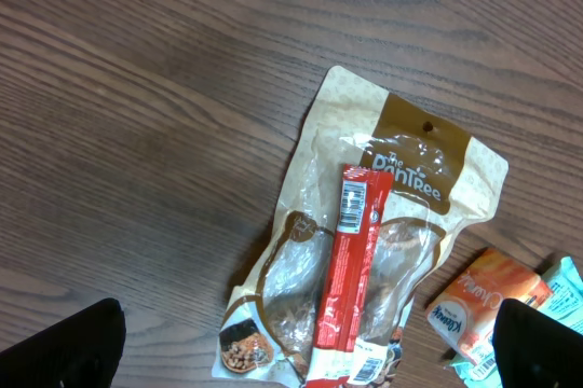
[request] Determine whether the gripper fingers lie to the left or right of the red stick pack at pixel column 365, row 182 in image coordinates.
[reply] Left
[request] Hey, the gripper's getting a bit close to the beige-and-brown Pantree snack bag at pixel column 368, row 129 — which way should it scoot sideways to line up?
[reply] Right
